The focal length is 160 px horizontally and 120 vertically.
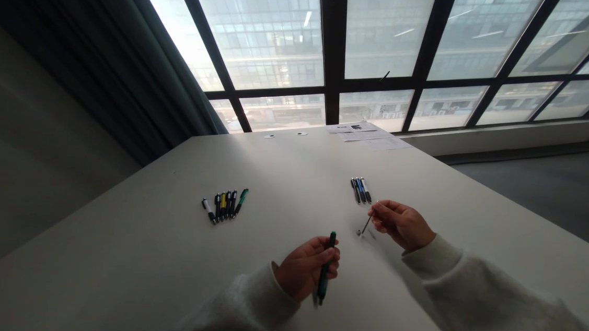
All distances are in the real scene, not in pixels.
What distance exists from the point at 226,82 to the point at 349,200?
1.460 m

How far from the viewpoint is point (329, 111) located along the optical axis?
1.454 meters

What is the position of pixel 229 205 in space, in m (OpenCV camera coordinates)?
(-0.180, 0.153, 0.511)

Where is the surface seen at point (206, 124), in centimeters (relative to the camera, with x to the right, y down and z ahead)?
(-63.9, -40.9, 136.6)

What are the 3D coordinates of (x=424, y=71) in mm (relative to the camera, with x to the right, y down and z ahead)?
(1109, -1072, 1230)

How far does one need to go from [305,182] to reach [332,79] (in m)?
1.223

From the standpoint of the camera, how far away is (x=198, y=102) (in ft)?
4.208

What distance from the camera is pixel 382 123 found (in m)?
1.645

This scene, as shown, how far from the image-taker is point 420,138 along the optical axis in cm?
157.0

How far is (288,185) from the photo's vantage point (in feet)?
1.834

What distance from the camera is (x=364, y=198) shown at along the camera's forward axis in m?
0.443

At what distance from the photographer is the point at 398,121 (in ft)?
5.163

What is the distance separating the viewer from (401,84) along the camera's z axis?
132.5 cm

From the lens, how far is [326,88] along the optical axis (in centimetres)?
132.7

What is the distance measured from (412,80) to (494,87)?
985mm

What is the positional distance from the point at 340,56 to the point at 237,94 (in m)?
0.876

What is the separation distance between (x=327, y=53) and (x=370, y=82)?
44.3 cm
